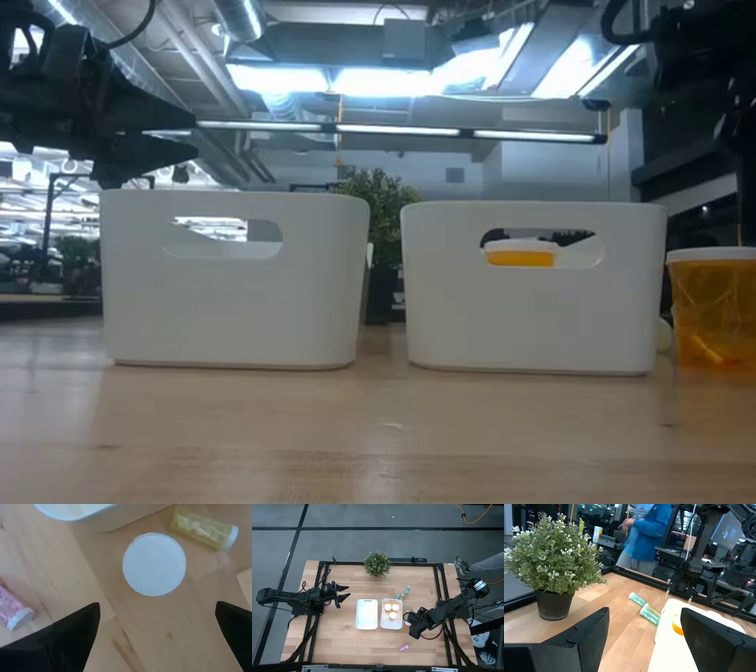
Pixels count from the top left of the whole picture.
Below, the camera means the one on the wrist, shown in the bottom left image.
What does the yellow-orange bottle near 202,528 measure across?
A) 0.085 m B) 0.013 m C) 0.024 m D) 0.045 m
C) 0.024 m
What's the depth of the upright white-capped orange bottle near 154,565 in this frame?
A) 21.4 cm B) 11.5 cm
B) 11.5 cm
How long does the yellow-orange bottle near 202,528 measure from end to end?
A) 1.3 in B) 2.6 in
B) 2.6 in
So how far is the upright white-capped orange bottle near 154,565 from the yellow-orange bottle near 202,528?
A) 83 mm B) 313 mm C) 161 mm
A) 83 mm
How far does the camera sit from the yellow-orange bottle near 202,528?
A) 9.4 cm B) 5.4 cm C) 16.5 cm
C) 16.5 cm
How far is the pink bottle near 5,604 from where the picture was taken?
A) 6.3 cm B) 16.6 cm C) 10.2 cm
B) 16.6 cm
